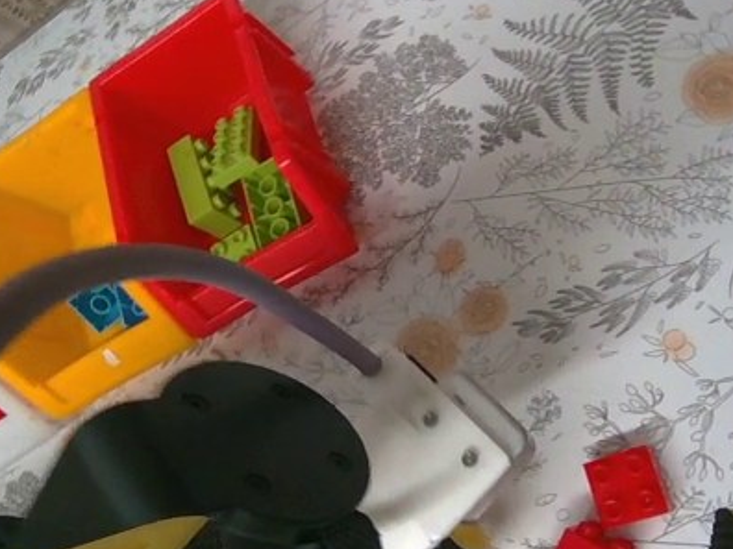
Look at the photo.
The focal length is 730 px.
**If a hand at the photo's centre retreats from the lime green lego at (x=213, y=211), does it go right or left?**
right

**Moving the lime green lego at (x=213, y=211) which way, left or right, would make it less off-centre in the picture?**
right

